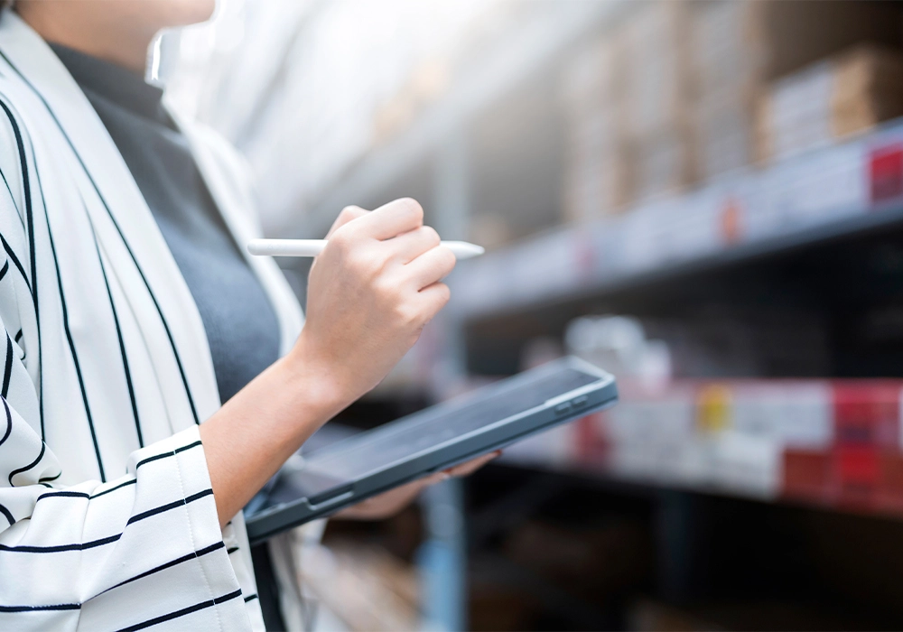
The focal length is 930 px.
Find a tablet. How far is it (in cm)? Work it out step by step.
Position in the image: (430, 441)
Edge pixels: (246, 517), (606, 374)
Size in the image = sqrt((606 - 246)^2 + (517 - 374)^2) = 387 px
Physical size: about 23.3 cm
Depth = focal length * physical size / size in the image = 930 * 23.3 / 387 = 56.0 cm
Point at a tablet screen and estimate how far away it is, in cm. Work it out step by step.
Position in the image: (424, 430)
Edge pixels: (270, 495), (598, 376)
Size in the image = sqrt((598 - 270)^2 + (495 - 376)^2) = 349 px
Physical size: about 23.1 cm
Depth = focal length * physical size / size in the image = 930 * 23.1 / 349 = 61.6 cm
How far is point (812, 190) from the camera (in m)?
0.773
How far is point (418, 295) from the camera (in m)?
0.480
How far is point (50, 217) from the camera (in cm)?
49.0
